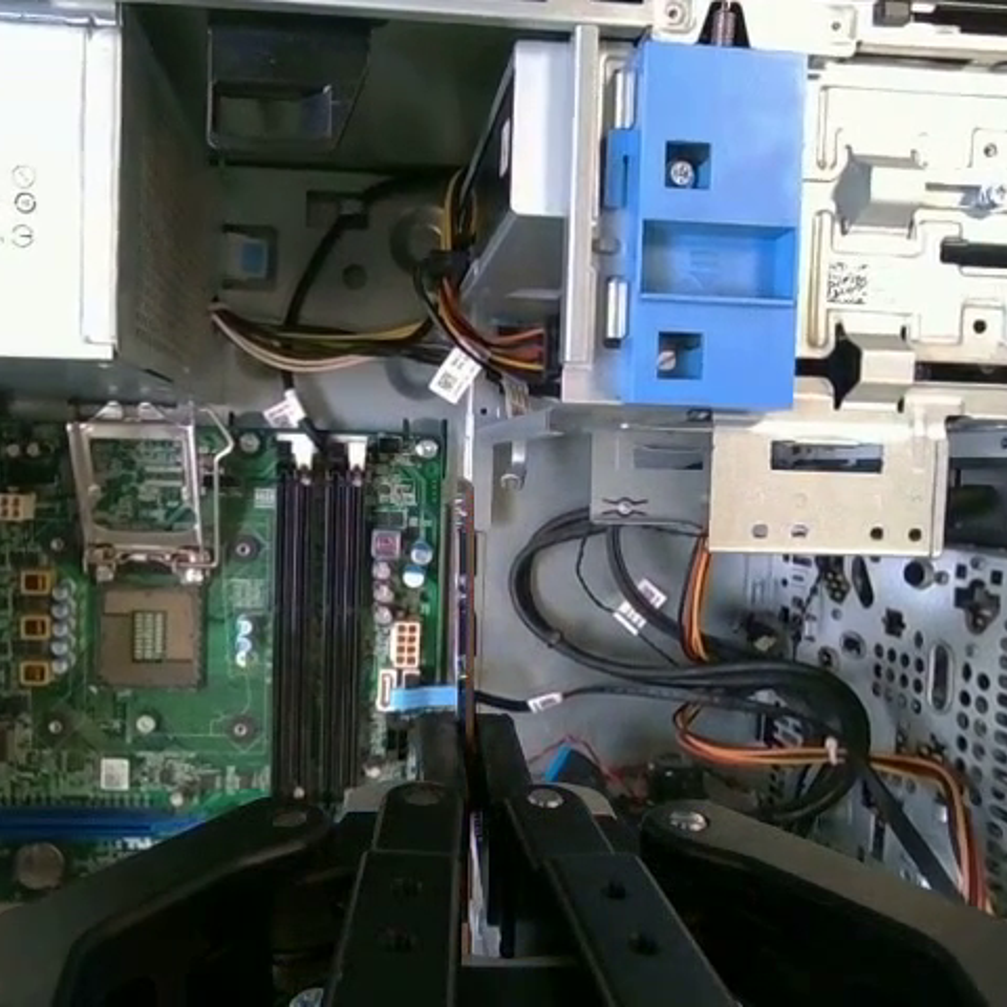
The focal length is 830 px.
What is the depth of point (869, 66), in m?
0.200
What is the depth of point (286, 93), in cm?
19.5
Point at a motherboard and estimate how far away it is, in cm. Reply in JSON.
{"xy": [68, 701], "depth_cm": 33.8}
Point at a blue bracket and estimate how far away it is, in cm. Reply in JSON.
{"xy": [703, 179], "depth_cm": 19.0}
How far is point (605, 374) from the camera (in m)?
0.199
